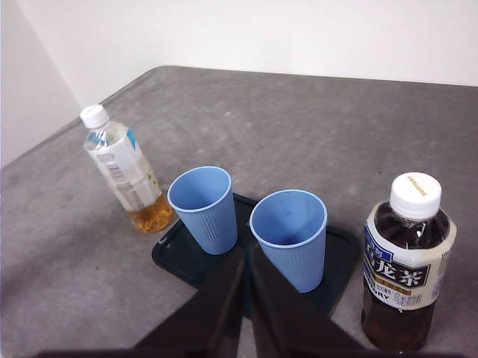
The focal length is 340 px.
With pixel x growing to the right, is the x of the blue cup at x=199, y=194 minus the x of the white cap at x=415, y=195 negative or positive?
Negative.
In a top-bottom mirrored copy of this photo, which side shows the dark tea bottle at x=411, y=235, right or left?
Right.
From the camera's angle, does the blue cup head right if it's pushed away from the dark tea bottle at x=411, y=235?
No.
